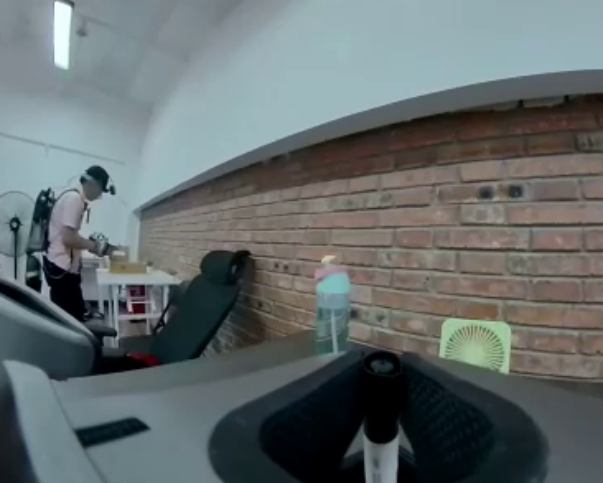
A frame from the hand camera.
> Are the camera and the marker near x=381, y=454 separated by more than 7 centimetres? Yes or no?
yes
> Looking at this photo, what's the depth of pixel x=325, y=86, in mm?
762
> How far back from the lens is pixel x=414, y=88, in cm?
51.5
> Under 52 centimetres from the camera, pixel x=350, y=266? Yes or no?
no
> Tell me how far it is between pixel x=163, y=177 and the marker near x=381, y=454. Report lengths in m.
2.696
